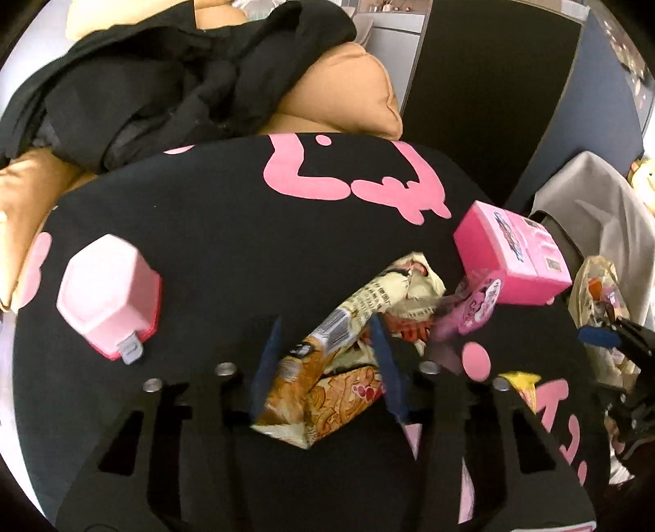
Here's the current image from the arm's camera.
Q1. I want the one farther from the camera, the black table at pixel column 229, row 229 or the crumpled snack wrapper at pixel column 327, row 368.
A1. The black table, by depth.

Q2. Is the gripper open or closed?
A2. Open

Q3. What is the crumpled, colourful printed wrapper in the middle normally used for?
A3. Packaging food

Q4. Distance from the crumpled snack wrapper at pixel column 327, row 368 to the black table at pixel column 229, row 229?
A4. I'd say 119 mm.

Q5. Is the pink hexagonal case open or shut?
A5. Shut

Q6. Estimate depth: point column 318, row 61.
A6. The depth is 271 mm.

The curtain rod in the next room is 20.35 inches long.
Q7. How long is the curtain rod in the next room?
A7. 20.35 inches

